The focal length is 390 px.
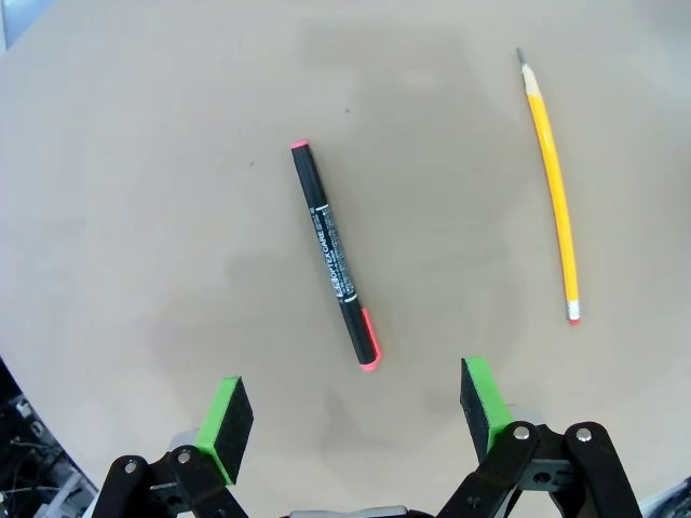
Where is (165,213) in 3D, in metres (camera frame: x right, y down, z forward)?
(-0.107, -0.032, 0.213)

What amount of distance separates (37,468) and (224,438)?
9.372 feet

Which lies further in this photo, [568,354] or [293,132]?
[568,354]

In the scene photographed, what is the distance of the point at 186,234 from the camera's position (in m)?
0.22

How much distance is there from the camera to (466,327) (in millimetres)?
222

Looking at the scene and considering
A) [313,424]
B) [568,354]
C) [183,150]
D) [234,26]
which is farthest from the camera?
[313,424]

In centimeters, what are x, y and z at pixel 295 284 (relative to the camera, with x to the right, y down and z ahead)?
(-3.0, 1.0, 22.1)

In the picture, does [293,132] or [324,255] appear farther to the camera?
[324,255]

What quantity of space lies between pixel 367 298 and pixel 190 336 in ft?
0.40

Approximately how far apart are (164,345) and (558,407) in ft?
0.92

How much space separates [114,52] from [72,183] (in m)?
0.09

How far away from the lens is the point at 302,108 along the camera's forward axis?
0.19 metres

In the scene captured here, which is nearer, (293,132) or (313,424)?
(293,132)

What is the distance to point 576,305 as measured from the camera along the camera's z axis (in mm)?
204

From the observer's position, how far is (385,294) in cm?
21.9

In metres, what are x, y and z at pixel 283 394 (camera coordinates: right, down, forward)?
(-0.043, 0.086, 0.253)

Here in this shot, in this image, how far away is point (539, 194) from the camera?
0.622 feet

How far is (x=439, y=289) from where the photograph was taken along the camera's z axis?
0.704 feet

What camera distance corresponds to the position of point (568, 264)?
0.20m

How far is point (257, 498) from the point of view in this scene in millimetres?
303

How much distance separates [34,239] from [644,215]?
0.42 m

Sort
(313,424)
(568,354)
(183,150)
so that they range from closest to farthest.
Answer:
(183,150), (568,354), (313,424)

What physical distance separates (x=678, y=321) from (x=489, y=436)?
22.3 centimetres
